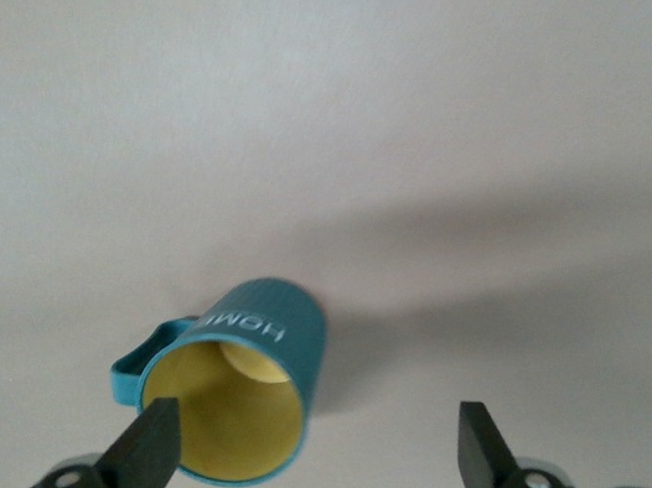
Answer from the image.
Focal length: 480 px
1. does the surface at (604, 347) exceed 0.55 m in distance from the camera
no
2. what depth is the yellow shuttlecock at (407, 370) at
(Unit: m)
not visible
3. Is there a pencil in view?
no
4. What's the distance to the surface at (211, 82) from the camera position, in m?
0.285
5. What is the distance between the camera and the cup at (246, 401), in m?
0.290
